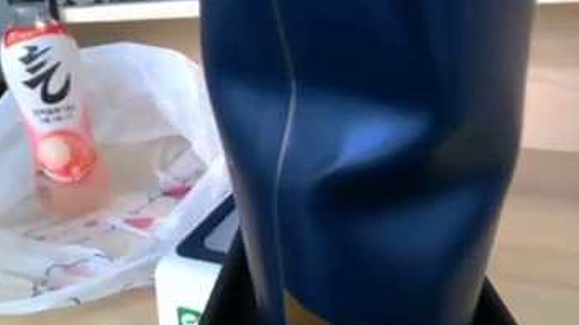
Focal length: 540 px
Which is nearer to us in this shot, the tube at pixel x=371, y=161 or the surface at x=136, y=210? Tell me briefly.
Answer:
the tube at pixel x=371, y=161
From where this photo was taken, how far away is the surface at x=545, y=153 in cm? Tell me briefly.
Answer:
Estimated at 57.2 centimetres.
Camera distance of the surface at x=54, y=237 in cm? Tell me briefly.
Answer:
About 49.8 centimetres.
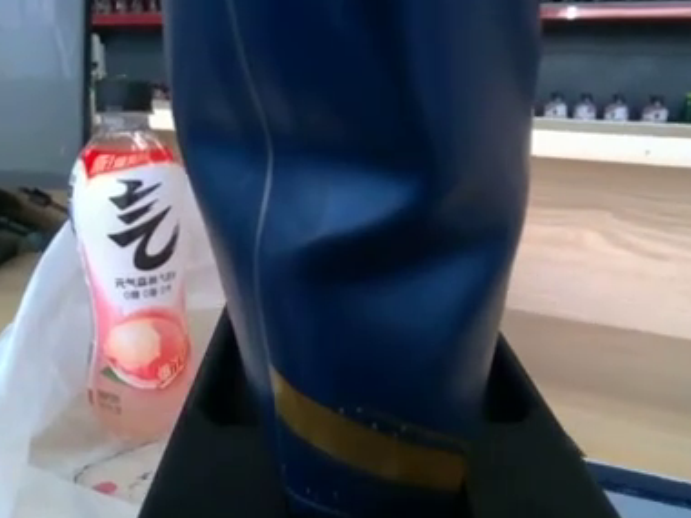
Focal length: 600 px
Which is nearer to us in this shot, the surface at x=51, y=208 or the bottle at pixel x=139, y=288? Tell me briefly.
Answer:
the bottle at pixel x=139, y=288
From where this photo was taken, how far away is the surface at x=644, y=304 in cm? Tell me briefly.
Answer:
Estimated at 54.6 centimetres.
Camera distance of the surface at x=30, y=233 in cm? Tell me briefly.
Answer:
About 74.1 centimetres.
